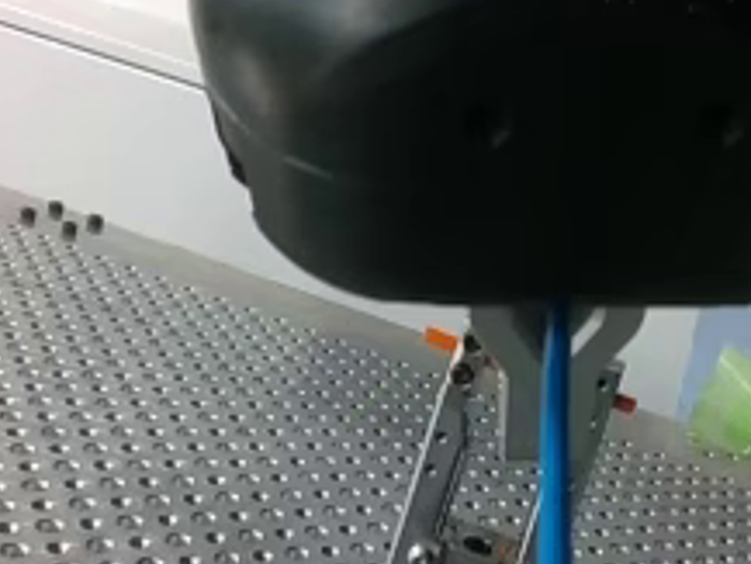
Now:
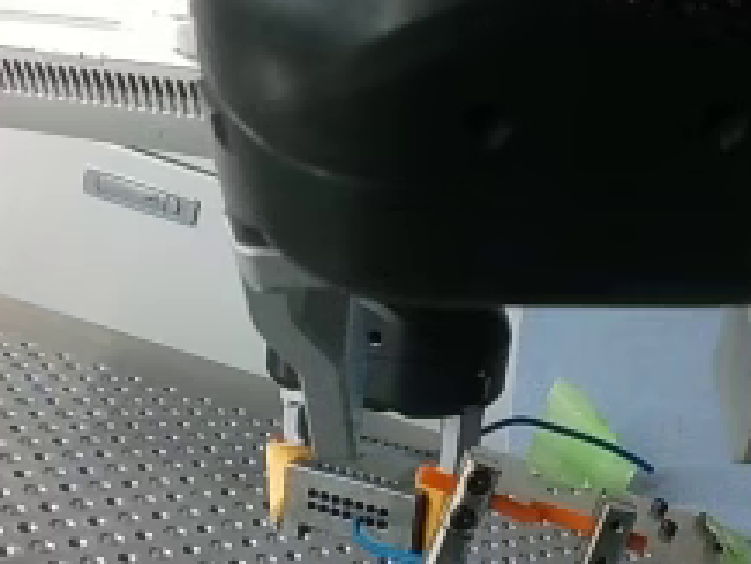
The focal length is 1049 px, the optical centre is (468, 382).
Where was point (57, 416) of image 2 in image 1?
[234, 359]
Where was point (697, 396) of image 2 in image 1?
out of view
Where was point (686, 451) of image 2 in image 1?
out of view
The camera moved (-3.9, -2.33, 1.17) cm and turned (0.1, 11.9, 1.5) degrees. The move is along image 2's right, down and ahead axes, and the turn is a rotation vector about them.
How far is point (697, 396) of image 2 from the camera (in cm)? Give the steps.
Same point in image 1: out of view, so can't triangulate
Estimated depth: about 86.0 cm
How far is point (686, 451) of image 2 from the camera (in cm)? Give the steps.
Same point in image 1: out of view, so can't triangulate
Estimated depth: about 78.1 cm
